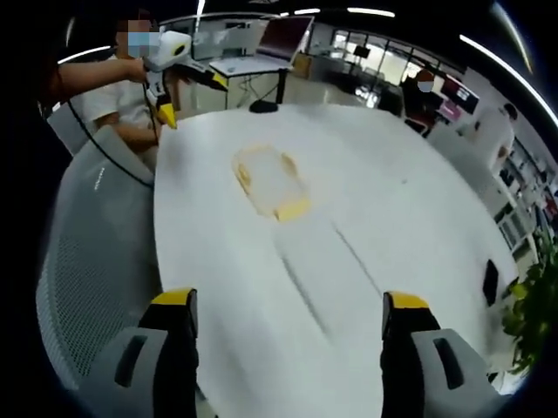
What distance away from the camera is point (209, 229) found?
271mm

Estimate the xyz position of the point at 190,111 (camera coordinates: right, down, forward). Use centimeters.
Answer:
(-106.7, -111.4, 163.2)

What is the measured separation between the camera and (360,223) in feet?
1.047

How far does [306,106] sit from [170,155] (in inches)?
20.99

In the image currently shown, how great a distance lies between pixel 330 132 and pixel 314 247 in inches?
15.67

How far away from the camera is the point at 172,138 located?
41.3 cm

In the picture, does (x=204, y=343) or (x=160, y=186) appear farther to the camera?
(x=160, y=186)

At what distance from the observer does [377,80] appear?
3.552 metres

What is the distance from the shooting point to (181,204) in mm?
292

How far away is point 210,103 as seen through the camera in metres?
1.680

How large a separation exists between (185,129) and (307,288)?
0.523 m

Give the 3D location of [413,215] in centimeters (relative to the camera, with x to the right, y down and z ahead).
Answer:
(29.6, 0.8, 35.7)

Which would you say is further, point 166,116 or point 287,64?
point 287,64

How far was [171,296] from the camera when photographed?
0.085 metres

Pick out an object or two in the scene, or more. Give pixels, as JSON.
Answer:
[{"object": "mesh chair", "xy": [96, 252]}]

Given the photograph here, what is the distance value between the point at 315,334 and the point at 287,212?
19.7 centimetres

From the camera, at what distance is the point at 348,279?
0.827ft

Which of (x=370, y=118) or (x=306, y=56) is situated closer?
(x=370, y=118)
